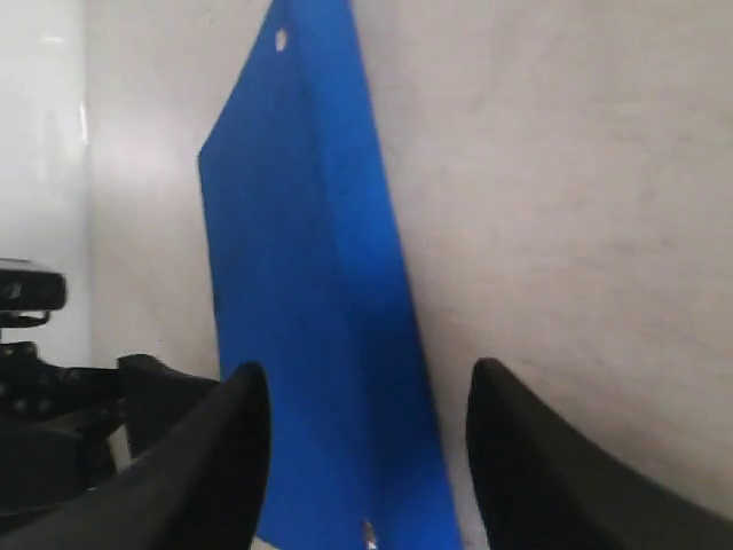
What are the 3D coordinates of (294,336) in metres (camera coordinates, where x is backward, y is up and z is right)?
(-0.189, -0.028, -0.023)

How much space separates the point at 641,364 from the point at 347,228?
0.282 ft

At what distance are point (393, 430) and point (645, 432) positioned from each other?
0.063 m

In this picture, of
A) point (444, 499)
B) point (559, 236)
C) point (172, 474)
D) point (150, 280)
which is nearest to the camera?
point (172, 474)

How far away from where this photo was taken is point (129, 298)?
23.16 inches

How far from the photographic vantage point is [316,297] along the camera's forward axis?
0.569 ft

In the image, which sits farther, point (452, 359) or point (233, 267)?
point (233, 267)

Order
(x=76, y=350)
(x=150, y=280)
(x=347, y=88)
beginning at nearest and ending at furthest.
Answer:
(x=347, y=88)
(x=150, y=280)
(x=76, y=350)

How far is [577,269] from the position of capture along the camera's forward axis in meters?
0.111

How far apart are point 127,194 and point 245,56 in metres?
0.356

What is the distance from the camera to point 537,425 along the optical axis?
0.294 ft

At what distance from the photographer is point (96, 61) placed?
751 millimetres

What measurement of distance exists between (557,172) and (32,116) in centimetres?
91.4

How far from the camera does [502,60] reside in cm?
12.8

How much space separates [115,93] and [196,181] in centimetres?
34.2

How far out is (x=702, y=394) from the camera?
0.299 ft

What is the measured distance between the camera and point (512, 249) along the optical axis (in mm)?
126

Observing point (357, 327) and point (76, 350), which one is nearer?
point (357, 327)

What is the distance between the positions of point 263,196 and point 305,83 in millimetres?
54

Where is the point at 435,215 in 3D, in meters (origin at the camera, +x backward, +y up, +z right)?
(-0.150, 0.010, 0.019)

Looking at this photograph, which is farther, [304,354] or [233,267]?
[233,267]

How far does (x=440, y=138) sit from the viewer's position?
14.7 centimetres

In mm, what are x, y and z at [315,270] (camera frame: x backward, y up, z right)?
(-174, -6, -15)
